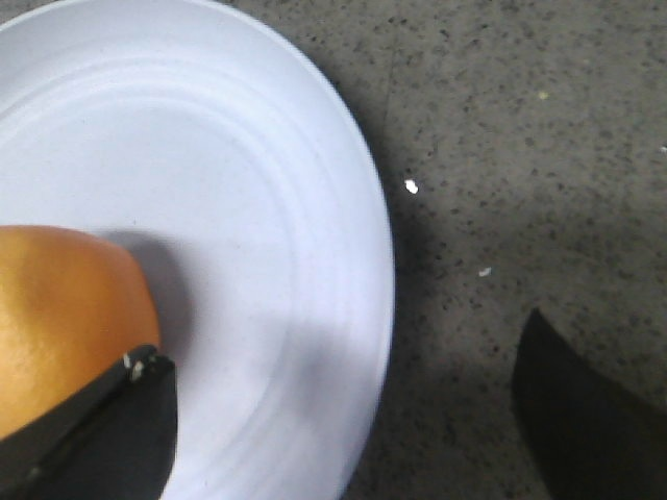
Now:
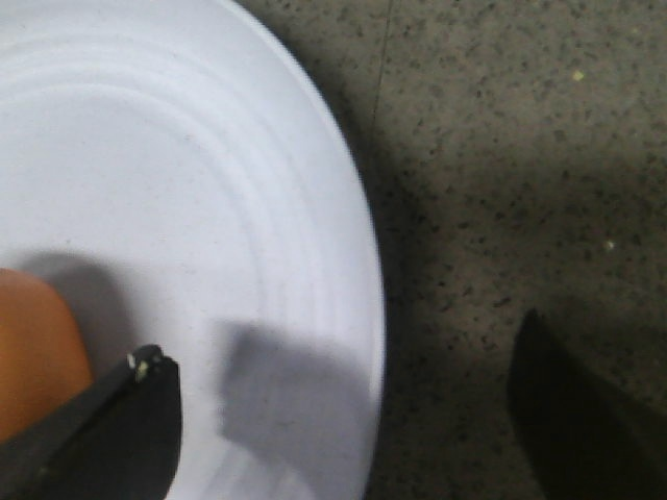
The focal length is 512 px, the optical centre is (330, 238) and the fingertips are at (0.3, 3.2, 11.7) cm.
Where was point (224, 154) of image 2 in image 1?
[263, 154]
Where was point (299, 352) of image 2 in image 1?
[321, 327]
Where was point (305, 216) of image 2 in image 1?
[331, 203]
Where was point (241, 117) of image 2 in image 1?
[278, 124]
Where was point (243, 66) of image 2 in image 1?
[283, 84]
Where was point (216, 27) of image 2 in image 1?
[262, 54]
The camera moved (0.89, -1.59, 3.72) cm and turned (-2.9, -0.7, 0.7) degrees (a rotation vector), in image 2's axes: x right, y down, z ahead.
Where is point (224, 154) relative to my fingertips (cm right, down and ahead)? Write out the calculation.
In image 1: (263, 154)
Lens distortion: small
Corrected for the turn = (263, 154) rotated by (2.9, 0.7, -0.7) degrees = (268, 128)
Parallax in x = 268 - 224 = 44 px
Pixels from centre = 268 - 330 = -62 px
Depth = (focal length * move right - pixels from centre * move ahead) / parallax = (512 * 0.89 - (-62) * 3.72) / 44 = (455.68 - (-230.64)) / 44 = 686.32 / 44 = 15.6 cm
Right of the camera = (x - centre x) * depth / focal length = (224 - 330) * 15.6 / 512 = -3.2 cm
Down from the camera = (y - centre y) * depth / focal length = (154 - 238) * 15.6 / 512 = -2.6 cm
Offset = (right, down, depth) - fingertips = (-3.2, -2.6, 15.6) - (0.3, 3.2, 11.7) = (-3.5, -5.8, 3.9) cm
If I closed now, would that point be between the fingertips? no
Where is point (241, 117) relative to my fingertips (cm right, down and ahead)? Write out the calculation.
In image 1: (278, 124)
Lens distortion: small
Corrected for the turn = (278, 124) rotated by (2.9, 0.7, -0.7) degrees = (282, 97)
Parallax in x = 282 - 241 = 41 px
Pixels from centre = 282 - 330 = -48 px
Depth = (focal length * move right - pixels from centre * move ahead) / parallax = (512 * 0.89 - (-48) * 3.72) / 41 = (455.68 - (-178.56)) / 41 = 634.24 / 41 = 15.5 cm
Right of the camera = (x - centre x) * depth / focal length = (241 - 330) * 15.5 / 512 = -2.7 cm
Down from the camera = (y - centre y) * depth / focal length = (117 - 238) * 15.5 / 512 = -3.7 cm
Offset = (right, down, depth) - fingertips = (-2.7, -3.7, 15.5) - (0.3, 3.2, 11.7) = (-3.0, -6.9, 3.8) cm
If I closed now, would that point be between the fingertips? no
